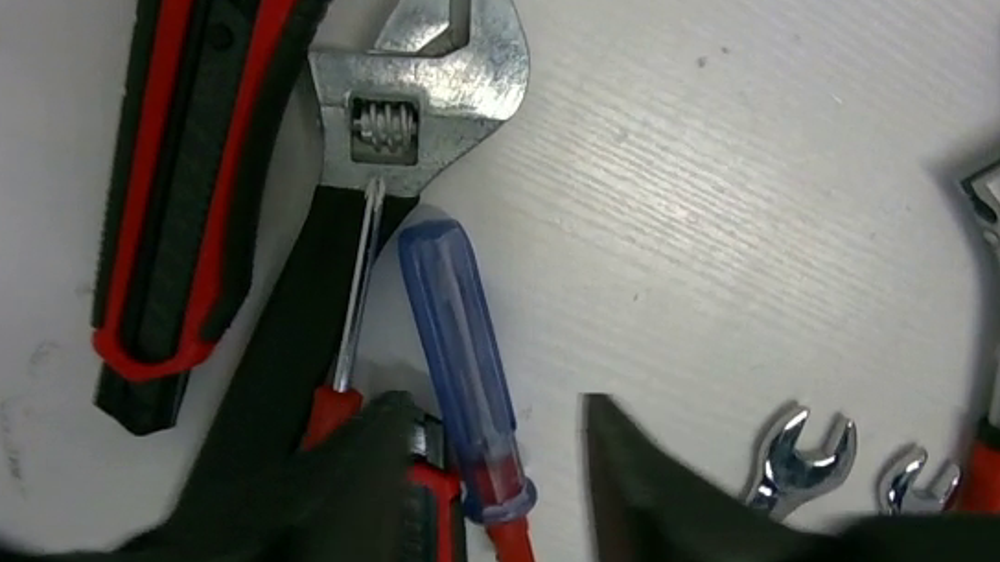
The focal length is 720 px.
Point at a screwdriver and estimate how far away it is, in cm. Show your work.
Pixel: (457, 365)
Edge pixels: (461, 476), (520, 461)
Span in the image = √((520 - 461)² + (476 - 461)²) = 61 px
True span ≈ 1.6 cm
Depth = focal length × true span / span in the image = 720 × 1.6 / 61 = 18.9 cm
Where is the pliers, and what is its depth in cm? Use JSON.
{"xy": [205, 115], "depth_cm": 15.3}
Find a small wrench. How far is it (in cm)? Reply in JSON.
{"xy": [422, 59], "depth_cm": 15.7}
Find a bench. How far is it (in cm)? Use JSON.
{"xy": [813, 98], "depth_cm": 18.1}
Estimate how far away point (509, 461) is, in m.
0.186
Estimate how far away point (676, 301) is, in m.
0.193
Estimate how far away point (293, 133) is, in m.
0.167
